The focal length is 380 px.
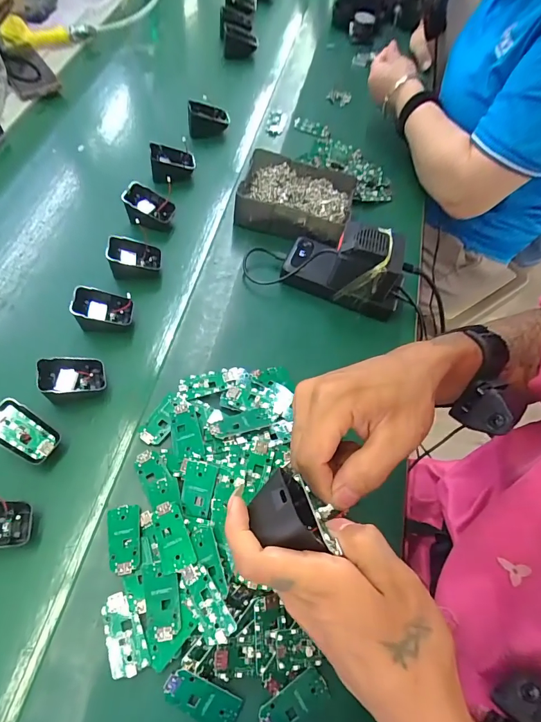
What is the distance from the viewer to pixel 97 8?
1.144m

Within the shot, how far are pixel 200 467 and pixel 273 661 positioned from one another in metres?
0.177

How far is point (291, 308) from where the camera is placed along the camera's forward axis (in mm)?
529

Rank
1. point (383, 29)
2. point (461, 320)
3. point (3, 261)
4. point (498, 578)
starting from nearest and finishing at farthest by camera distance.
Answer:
point (498, 578), point (3, 261), point (461, 320), point (383, 29)

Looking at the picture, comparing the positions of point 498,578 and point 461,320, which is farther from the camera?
point 461,320

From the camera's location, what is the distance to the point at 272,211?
1.898 ft

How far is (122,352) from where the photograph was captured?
46.0 centimetres

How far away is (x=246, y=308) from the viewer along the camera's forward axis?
51.6 cm

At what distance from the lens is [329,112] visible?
829 mm

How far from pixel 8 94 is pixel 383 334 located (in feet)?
2.568

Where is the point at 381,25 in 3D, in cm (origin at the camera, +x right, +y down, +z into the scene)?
(21.8, -69.2, 102.1)

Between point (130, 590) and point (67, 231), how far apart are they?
0.499m

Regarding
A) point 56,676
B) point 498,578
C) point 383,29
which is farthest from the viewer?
point 383,29

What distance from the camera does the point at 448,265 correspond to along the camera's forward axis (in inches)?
31.81

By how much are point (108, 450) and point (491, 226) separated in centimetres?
75.4

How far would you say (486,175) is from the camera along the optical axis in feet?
2.203

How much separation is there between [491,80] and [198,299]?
529 mm

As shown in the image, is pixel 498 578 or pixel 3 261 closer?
pixel 498 578

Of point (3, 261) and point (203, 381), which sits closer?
point (203, 381)

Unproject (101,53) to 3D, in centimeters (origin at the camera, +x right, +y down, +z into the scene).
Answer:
(-39.0, -65.1, 94.5)

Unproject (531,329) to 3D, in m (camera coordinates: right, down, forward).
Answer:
(0.215, -0.017, 0.367)

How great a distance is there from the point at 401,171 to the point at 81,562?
0.792m

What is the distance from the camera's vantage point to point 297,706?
27.0cm
